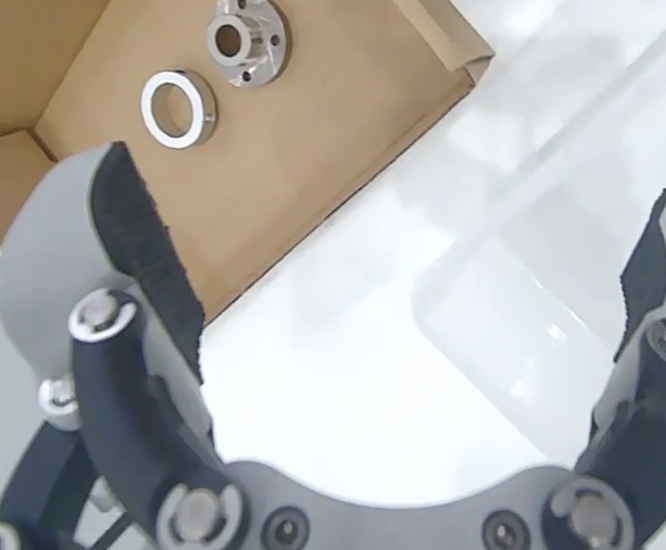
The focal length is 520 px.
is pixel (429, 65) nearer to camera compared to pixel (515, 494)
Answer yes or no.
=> No
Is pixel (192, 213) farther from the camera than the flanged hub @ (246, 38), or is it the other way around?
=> Pixel (192, 213)
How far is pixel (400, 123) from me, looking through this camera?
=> Approximately 11.0 inches
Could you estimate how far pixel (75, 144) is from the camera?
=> Approximately 15.9 inches
